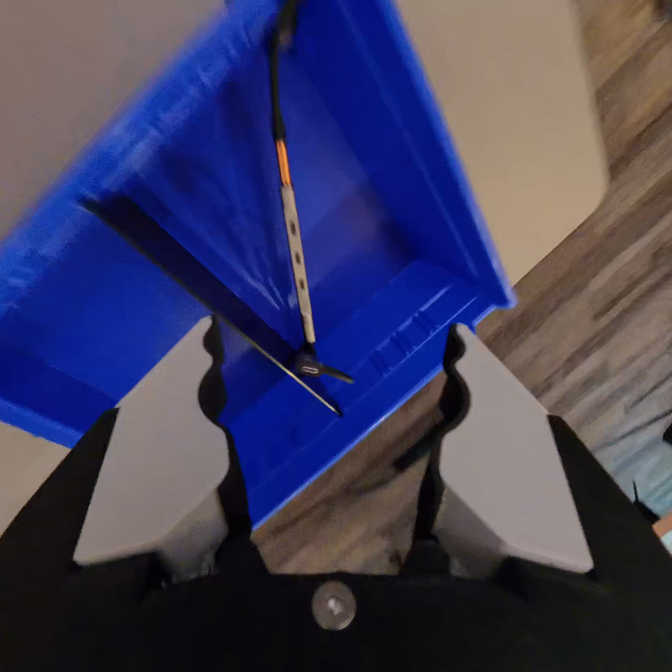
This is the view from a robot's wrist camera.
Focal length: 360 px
<question>Camera-to-surface at (x=575, y=624) range?
A: 1 inch B: 6 inches C: 2 inches D: 4 inches</question>
<answer>C</answer>
<question>Along the viewing direction, how far away is the surface at (x=340, y=535)?
A: 40 inches B: 23 inches C: 71 inches D: 126 inches</question>
<answer>C</answer>
<question>Tell me: the surface at (x=225, y=106) or the surface at (x=180, y=303), which is nearer the camera?
A: the surface at (x=225, y=106) B: the surface at (x=180, y=303)</question>
<answer>A</answer>
<question>What's the camera depth reading for the surface at (x=454, y=478)?
A: 3 inches B: 1 inch C: 5 inches D: 2 inches</question>
<answer>A</answer>
